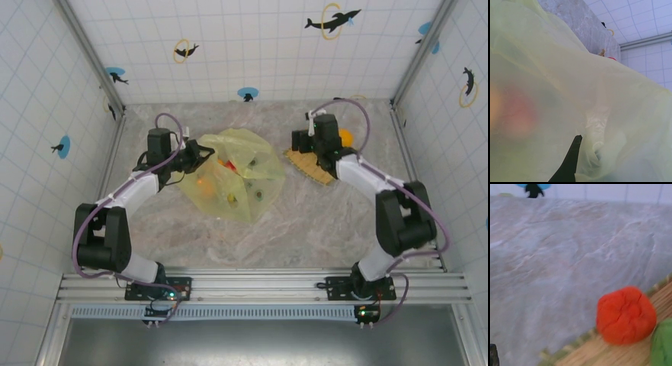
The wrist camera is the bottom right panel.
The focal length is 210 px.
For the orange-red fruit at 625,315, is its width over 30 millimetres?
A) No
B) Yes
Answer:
B
